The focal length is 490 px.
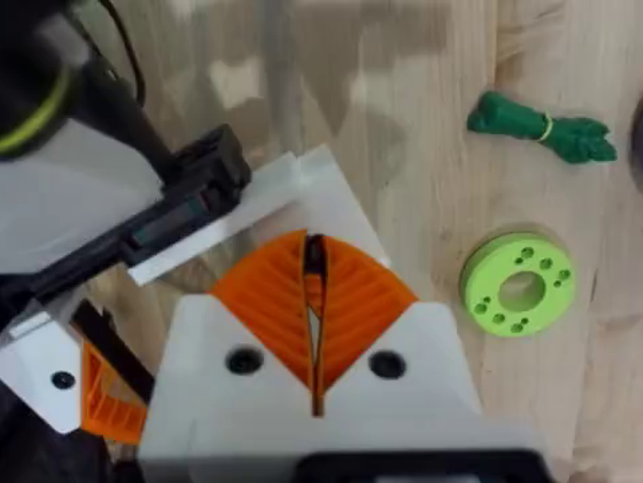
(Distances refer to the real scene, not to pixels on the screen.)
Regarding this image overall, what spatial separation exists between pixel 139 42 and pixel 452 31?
0.212 metres

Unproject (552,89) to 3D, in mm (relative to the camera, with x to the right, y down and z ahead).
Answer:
(165, -109, 356)

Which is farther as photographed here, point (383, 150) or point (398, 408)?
point (383, 150)

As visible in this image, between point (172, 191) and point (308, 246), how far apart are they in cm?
5.9

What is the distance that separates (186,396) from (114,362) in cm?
11.4

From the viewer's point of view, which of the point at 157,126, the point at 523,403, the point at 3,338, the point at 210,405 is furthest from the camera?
the point at 523,403

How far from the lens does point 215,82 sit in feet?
1.110

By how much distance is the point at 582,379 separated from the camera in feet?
1.515

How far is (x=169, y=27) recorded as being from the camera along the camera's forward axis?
0.323 metres

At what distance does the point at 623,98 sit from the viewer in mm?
361

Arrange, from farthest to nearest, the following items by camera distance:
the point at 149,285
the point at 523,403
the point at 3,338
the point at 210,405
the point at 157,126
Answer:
the point at 523,403 → the point at 149,285 → the point at 157,126 → the point at 3,338 → the point at 210,405

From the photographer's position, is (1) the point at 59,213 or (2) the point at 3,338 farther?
(2) the point at 3,338

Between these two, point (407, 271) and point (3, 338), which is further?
point (407, 271)

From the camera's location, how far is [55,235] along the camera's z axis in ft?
0.492

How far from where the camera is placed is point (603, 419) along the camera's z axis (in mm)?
483

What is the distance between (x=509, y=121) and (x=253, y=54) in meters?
0.181

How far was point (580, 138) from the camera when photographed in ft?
1.130

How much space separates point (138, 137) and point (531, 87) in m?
0.292

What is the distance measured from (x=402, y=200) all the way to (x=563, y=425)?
11.34 inches

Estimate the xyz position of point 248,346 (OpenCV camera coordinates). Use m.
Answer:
(-0.021, 0.031, 0.142)

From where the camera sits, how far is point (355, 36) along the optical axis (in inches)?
13.14

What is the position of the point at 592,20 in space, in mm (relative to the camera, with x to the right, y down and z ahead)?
(185, -151, 339)

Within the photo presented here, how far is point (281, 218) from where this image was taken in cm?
19.1
